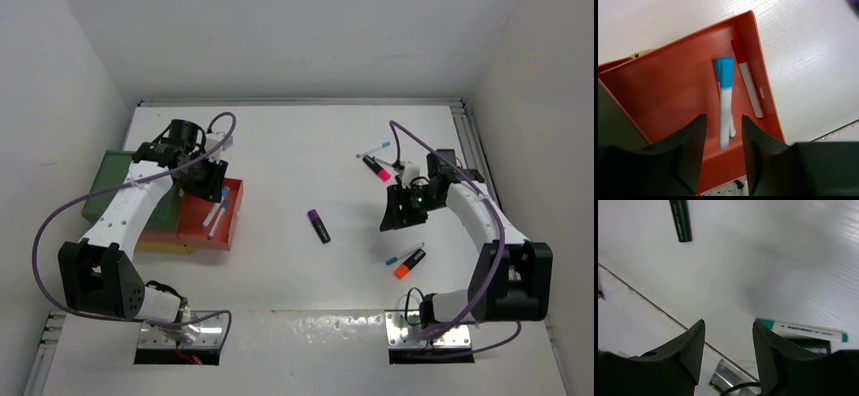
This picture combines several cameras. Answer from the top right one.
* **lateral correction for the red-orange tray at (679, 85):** left
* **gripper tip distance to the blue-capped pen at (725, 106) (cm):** 1.6
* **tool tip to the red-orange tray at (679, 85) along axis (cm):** 6.3
